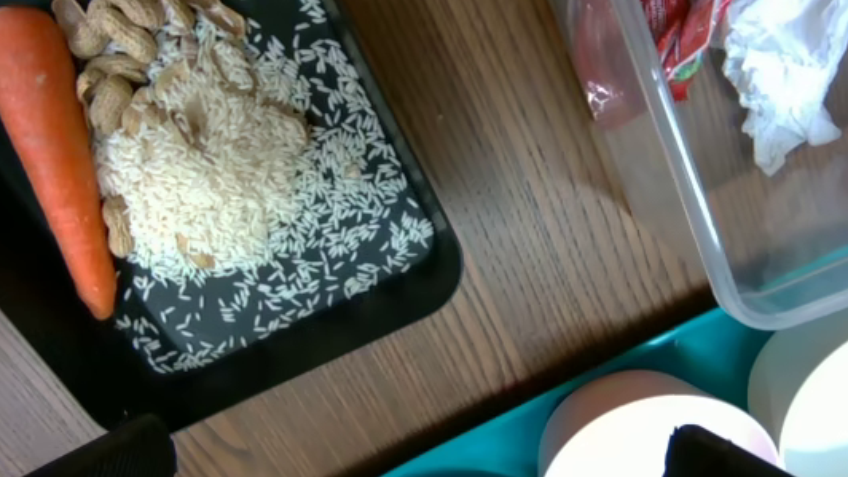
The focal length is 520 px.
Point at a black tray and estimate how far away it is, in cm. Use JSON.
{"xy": [386, 276], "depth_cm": 26.0}
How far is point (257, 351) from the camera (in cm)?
26.7
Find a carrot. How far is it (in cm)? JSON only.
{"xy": [53, 149], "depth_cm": 21.1}
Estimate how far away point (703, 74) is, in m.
0.24
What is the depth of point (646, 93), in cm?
14.4
